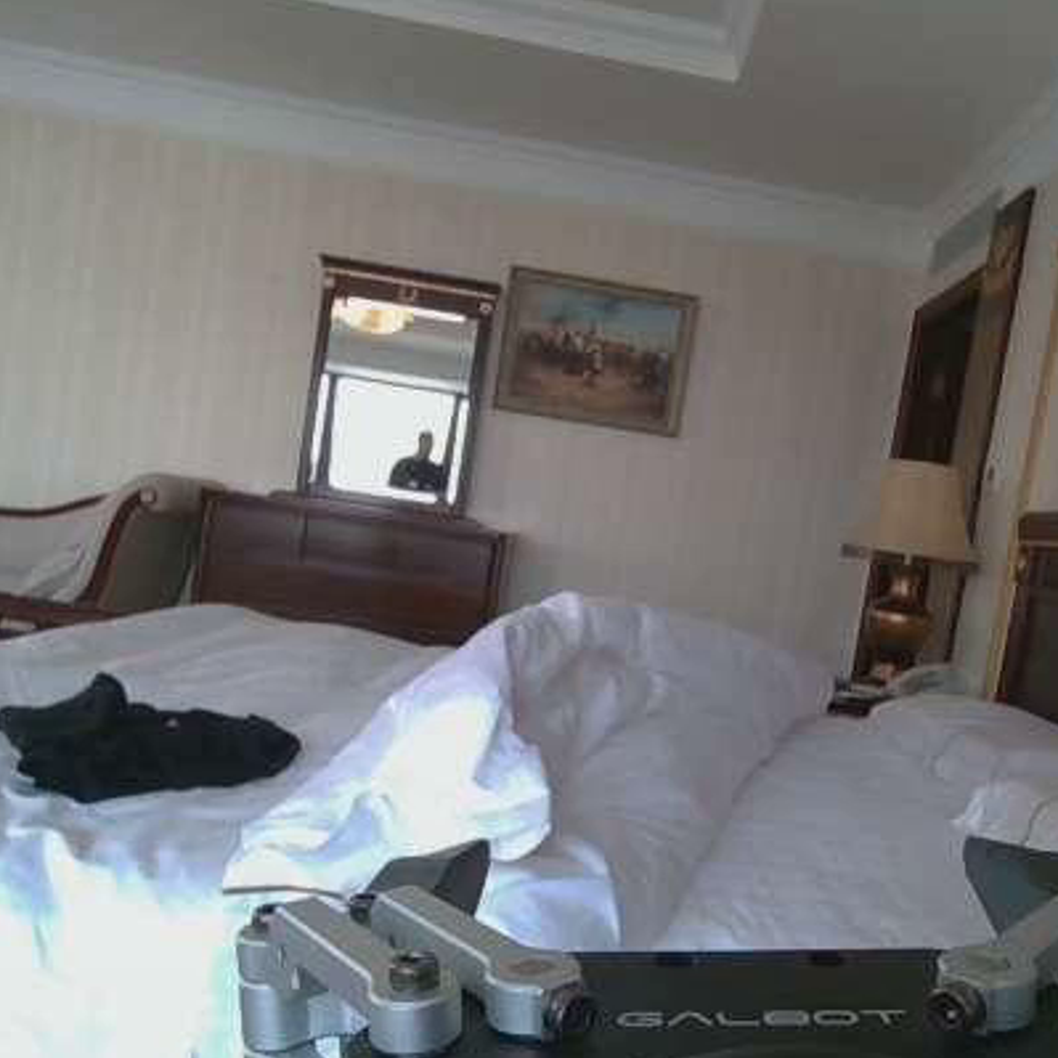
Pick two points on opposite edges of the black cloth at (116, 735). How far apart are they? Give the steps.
Actual span ~ 31.0 cm
Edges: (17, 747), (261, 718)
Apparent span = sqrt((261 - 17)**2 + (747 - 718)**2) = 246 px
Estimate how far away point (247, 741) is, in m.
1.32
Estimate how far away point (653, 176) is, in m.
4.36
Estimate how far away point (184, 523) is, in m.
3.92
